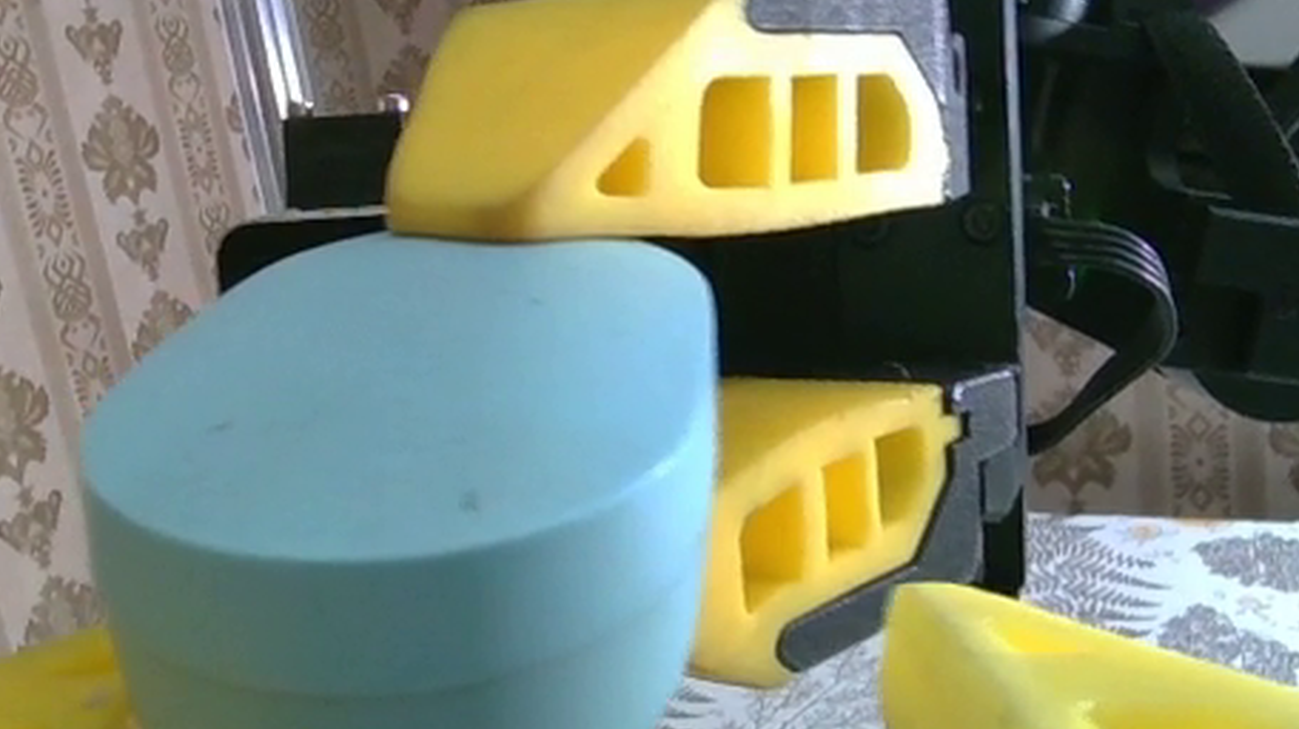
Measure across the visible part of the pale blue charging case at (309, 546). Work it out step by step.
Real size: about 3.4 cm
Endpoints: (92, 540), (705, 557)
Size in pixels = sqrt((705 - 92)^2 + (557 - 540)^2) = 613 px
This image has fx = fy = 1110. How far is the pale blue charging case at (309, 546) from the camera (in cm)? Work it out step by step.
Distance from the camera = focal length * real size / size in pixels = 1110 * 3.4 / 613 = 6.2 cm
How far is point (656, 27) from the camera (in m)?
0.101
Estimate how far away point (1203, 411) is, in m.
0.660
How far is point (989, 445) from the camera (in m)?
0.136
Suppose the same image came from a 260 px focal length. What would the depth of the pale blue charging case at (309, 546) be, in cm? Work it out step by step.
Distance from the camera = focal length * real size / size in pixels = 260 * 3.4 / 613 = 1.4 cm
